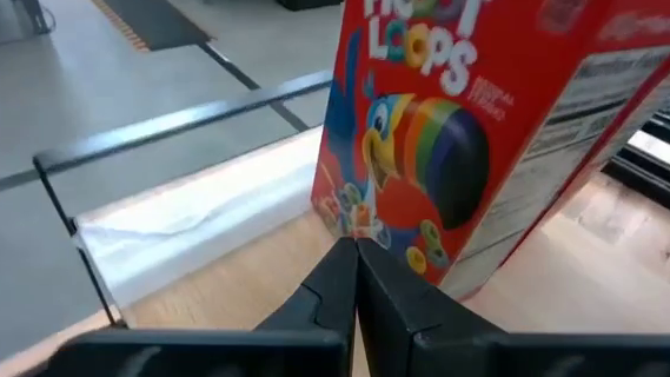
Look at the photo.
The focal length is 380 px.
Please report the distance between the lens and the spot at <227, 10>. Answer: 115.1 inches
Depth to the spot at <194, 187>, please. Answer: 6.7 inches
the depth at the spot at <346, 73>? Answer: 4.8 inches
distance camera the spot at <424, 209> Answer: 4.5 inches
Along the viewing direction, how far away is the spot at <280, 233>? Answer: 6.4 inches
If you measured straight from the spot at <70, 19> to the spot at <280, 233> with a ruler, what would you get? Answer: 120.7 inches
How far from the spot at <346, 73> is the spot at <424, 209>? Answer: 1.9 inches
If I drew a straight line from the spot at <472, 247> to the spot at <194, 187>, how long would it be? Answer: 4.7 inches
